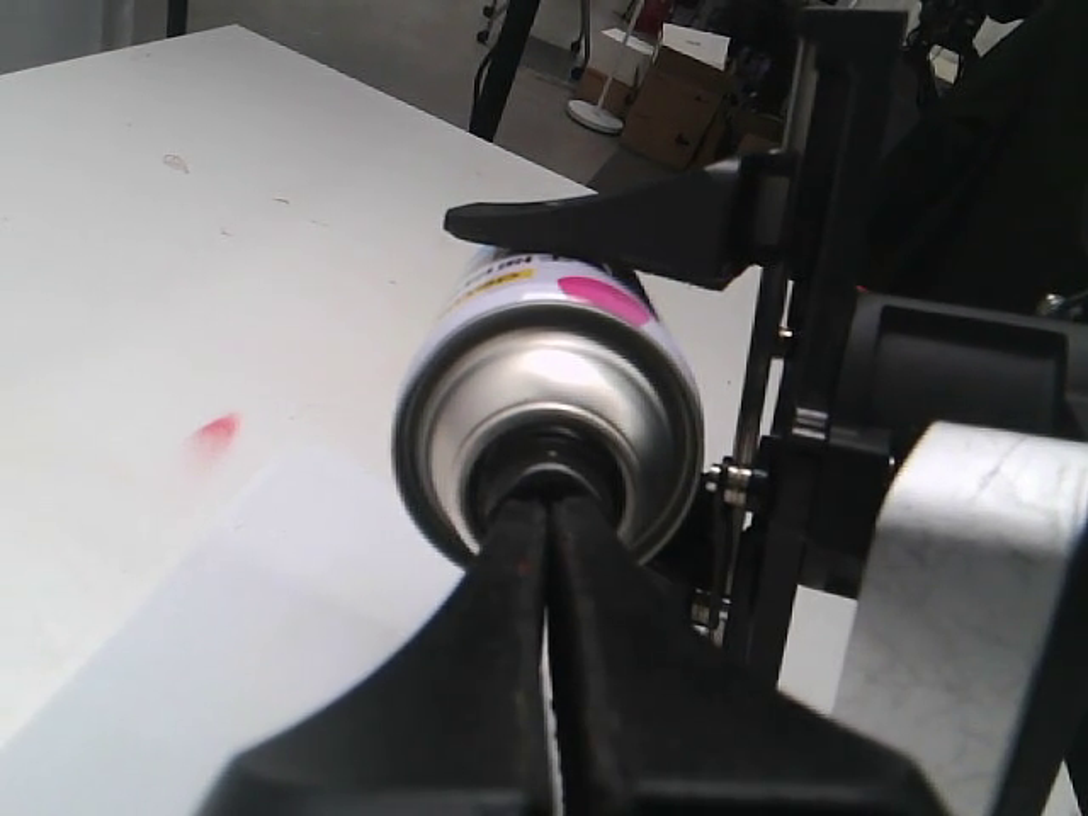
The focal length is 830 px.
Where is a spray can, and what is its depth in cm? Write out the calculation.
Pixel: (553, 400)
Opposite edges: (395, 409), (699, 398)
Size in the image = sqrt((699 - 395)**2 + (409 - 398)**2) = 304 px
Real size ~ 5.5 cm
Depth = focal length * real size / size in the image = 830 * 5.5 / 304 = 15.0 cm
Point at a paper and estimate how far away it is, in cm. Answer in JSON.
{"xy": [223, 631], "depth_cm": 29.8}
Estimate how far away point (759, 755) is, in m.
0.057
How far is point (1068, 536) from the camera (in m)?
0.106
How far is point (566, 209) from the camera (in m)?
0.183
